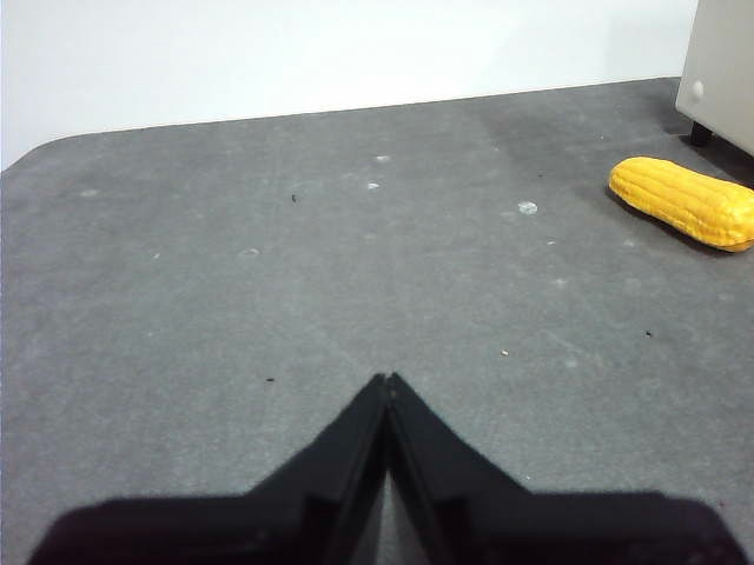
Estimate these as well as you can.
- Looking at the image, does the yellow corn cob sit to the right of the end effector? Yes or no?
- Yes
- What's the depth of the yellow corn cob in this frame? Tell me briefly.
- Maybe 14.1 inches.
